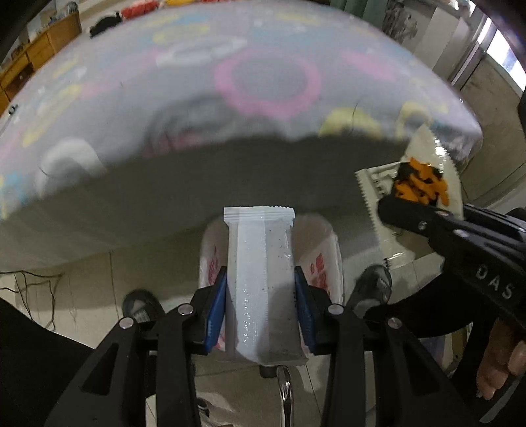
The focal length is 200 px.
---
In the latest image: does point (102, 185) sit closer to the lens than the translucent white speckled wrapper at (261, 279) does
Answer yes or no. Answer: No.
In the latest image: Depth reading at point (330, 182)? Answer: 263 mm.
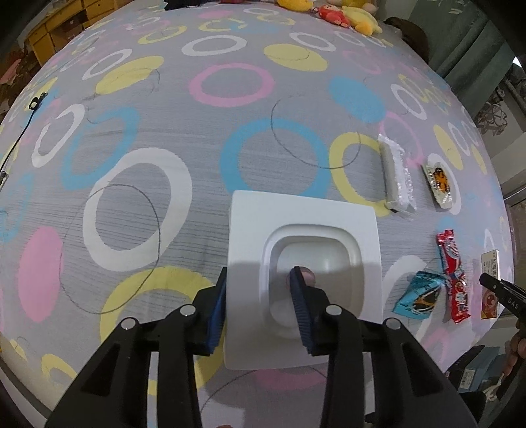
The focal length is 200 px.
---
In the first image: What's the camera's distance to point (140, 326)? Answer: 65 mm.
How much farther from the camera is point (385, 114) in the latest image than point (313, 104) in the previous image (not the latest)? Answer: 87 mm.
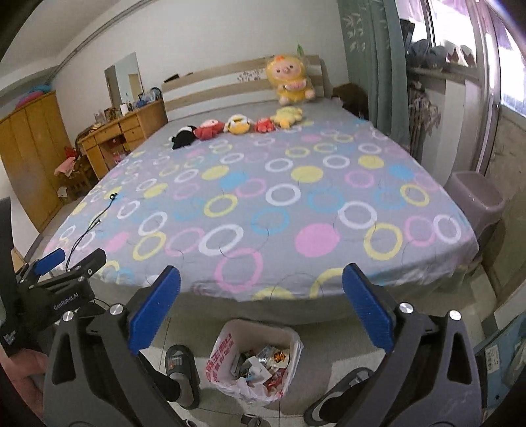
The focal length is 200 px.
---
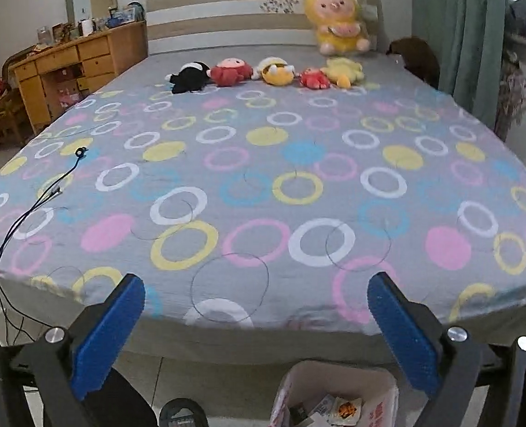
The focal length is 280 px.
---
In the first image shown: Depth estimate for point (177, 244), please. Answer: 527 mm.
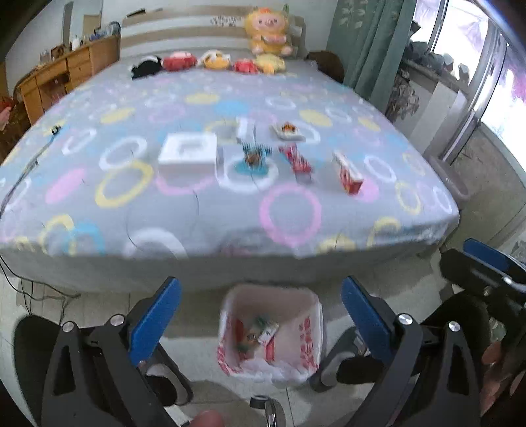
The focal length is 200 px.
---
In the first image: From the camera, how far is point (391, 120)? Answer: 169 mm.
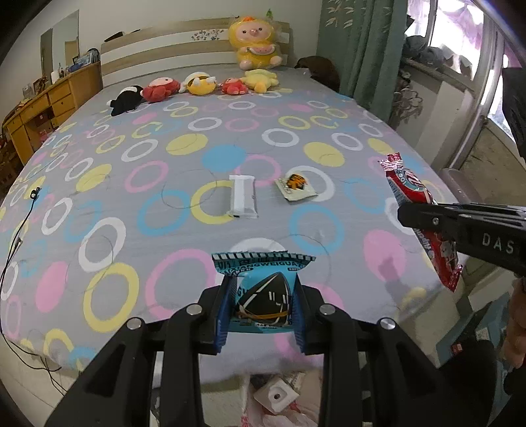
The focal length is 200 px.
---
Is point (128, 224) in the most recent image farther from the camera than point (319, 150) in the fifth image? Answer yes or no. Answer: No.
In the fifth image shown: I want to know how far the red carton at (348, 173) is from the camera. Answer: 333 mm.
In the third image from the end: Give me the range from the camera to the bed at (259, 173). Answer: 589 mm.
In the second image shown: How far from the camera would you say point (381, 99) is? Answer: 248 mm.
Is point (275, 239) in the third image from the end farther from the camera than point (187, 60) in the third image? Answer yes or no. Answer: No.
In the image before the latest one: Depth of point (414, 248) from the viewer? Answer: 429 mm.
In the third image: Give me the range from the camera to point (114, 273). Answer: 432 mm.
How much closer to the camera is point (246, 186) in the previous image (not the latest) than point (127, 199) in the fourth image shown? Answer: 220 mm.
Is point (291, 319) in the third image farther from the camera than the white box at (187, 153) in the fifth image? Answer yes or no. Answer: Yes.
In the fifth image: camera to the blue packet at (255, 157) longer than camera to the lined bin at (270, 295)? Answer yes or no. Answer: No.
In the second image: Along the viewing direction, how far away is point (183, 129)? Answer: 169 mm.
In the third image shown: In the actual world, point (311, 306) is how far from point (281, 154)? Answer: 624 mm.
